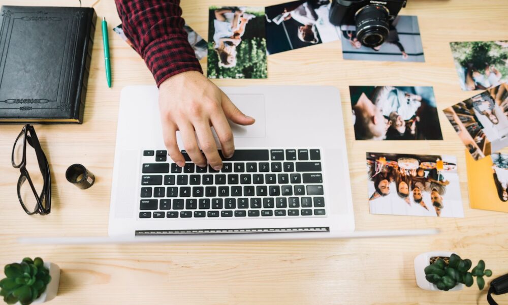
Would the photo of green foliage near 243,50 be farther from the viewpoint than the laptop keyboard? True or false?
true

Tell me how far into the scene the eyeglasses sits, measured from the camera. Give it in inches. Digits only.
21.7

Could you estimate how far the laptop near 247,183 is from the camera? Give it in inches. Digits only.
20.9

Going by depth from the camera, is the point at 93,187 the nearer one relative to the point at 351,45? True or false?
true

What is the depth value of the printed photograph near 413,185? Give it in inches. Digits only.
22.2

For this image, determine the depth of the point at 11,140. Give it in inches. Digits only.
22.4

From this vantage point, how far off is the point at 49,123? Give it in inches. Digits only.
22.7

